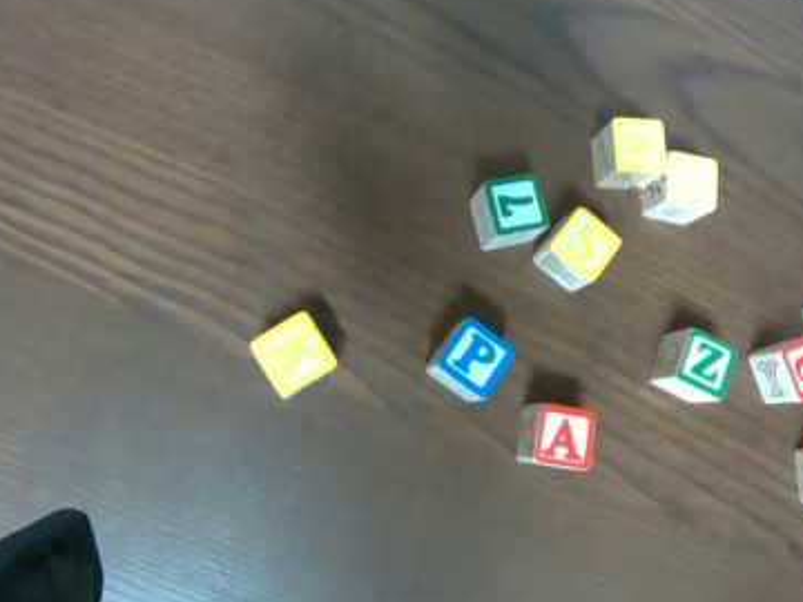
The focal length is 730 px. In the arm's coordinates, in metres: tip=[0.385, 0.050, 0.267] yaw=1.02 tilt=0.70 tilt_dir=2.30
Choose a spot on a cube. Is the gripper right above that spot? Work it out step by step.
Cube: at (560, 438)
Spot straight below the gripper: (315, 479)
Offset right in the image ≈ 0.115 m
Offset up in the image ≈ 0.021 m
Image right, in the arm's axes = (cos(yaw), sin(yaw)) = (cos(1.02), sin(1.02)) = (0.523, 0.852)
Image up, in the arm's axes = (-sin(yaw), cos(yaw)) = (-0.852, 0.523)
Move = offset right · image right + offset up · image up = 0.115 · (0.523, 0.852) + 0.021 · (-0.852, 0.523) = (0.042, 0.109) m
New position = tip + move = (0.385, 0.050) + (0.042, 0.109) = (0.427, 0.159) m
Length of the move = √(0.042² + 0.109²) = 0.117 m
Lined up (within 0.02 m)? 0.117 ≥ 0.02, so no
